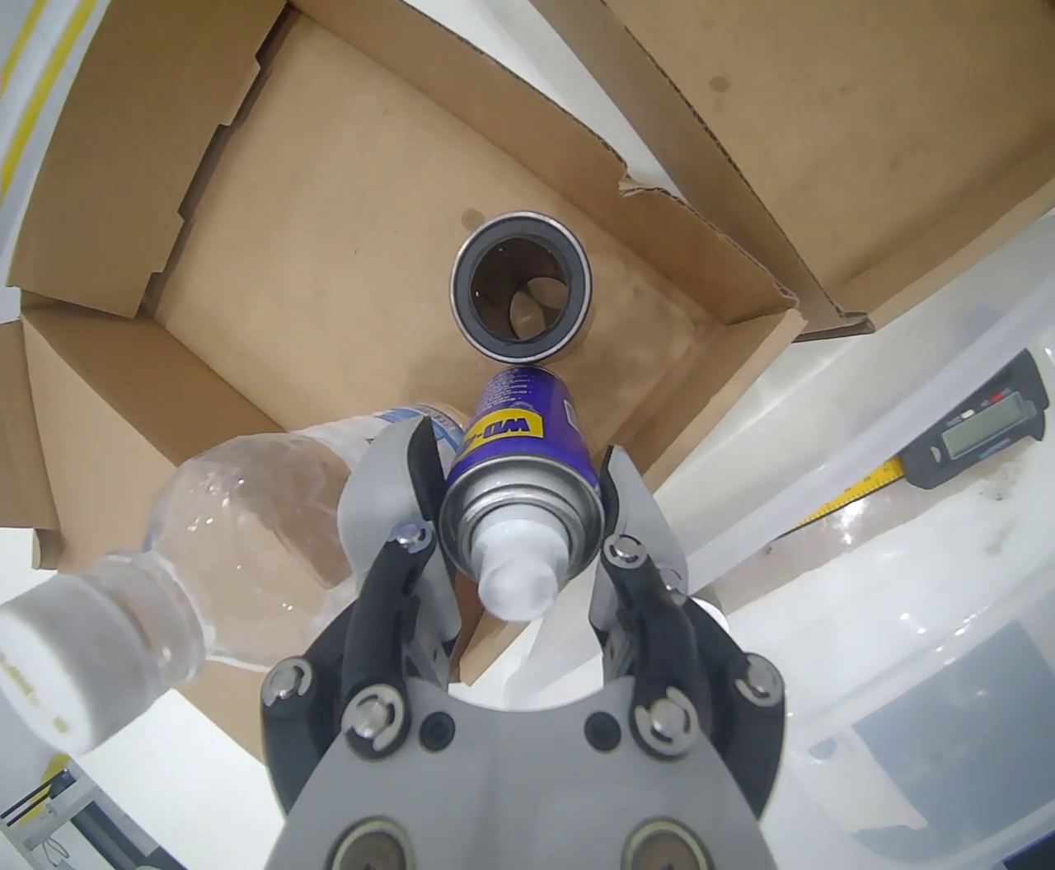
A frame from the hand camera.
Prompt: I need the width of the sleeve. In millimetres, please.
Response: 51

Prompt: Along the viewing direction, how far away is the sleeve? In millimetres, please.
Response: 133

